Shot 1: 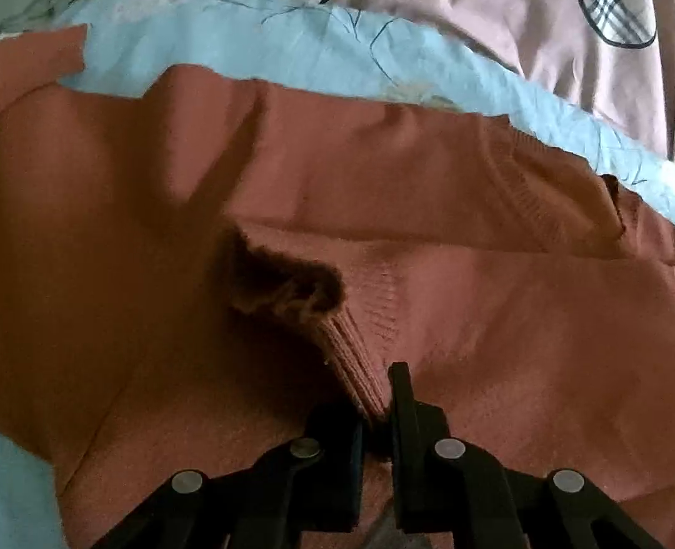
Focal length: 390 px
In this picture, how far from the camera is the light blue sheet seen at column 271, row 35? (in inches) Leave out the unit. 9.5
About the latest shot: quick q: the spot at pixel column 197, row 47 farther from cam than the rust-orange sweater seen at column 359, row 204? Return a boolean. true
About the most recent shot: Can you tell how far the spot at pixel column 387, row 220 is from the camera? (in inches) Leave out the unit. 7.1
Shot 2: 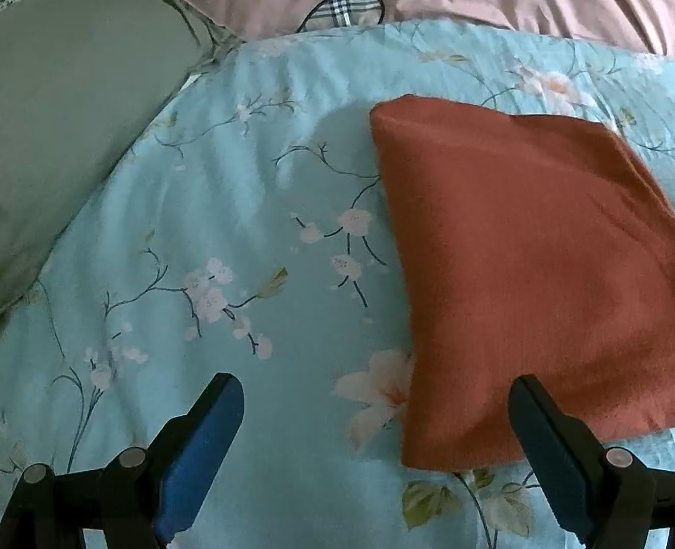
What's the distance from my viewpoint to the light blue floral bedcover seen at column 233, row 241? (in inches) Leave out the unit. 12.0
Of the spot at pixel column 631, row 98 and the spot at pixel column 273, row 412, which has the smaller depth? spot at pixel column 273, row 412
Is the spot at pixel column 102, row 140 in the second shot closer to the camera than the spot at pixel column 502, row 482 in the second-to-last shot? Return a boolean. false
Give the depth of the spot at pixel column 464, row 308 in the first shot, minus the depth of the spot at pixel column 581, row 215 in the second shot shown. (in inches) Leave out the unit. -2.4
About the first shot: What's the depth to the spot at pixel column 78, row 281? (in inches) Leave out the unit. 4.9
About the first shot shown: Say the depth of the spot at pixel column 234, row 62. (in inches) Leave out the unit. 8.5
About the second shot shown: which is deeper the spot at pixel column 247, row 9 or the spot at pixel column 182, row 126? spot at pixel column 247, row 9
